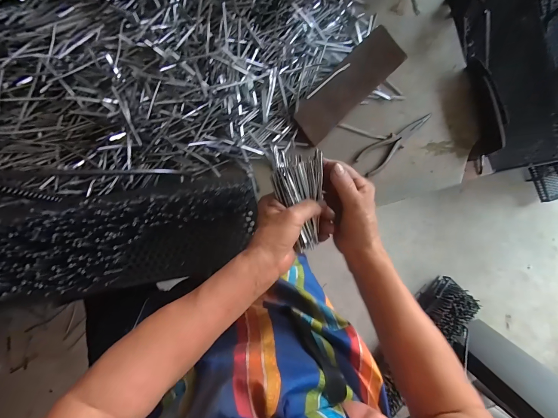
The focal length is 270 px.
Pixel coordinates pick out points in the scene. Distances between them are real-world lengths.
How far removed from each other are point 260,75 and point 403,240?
830 mm

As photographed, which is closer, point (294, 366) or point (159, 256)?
point (294, 366)

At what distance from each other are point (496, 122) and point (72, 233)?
72.9cm

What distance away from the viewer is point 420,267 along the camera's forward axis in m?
1.035

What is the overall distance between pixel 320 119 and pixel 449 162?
27.2 centimetres

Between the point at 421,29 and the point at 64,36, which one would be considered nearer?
the point at 64,36

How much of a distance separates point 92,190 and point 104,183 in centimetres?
2.2

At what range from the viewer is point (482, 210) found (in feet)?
3.761

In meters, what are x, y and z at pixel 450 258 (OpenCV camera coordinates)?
(0.644, 0.185, 1.033)

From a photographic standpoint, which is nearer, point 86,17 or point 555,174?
point 86,17

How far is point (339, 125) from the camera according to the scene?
537 millimetres

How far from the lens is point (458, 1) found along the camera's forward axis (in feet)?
1.832

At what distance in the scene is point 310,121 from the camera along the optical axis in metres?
0.524

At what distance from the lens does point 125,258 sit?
0.399 metres

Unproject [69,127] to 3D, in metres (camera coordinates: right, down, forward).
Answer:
(-0.359, -0.140, 0.472)

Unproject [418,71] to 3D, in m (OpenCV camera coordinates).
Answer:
(0.284, -0.281, 0.562)

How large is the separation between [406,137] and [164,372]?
0.547 m

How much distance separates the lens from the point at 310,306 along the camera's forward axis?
463 mm

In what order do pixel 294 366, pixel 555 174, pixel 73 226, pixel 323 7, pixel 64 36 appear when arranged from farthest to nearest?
pixel 555 174 > pixel 323 7 > pixel 64 36 > pixel 73 226 > pixel 294 366

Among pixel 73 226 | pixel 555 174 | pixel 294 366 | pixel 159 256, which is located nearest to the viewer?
pixel 294 366

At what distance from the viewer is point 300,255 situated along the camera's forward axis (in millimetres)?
550

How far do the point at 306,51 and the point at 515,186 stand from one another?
108.8 cm

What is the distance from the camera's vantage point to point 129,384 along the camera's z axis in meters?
0.251
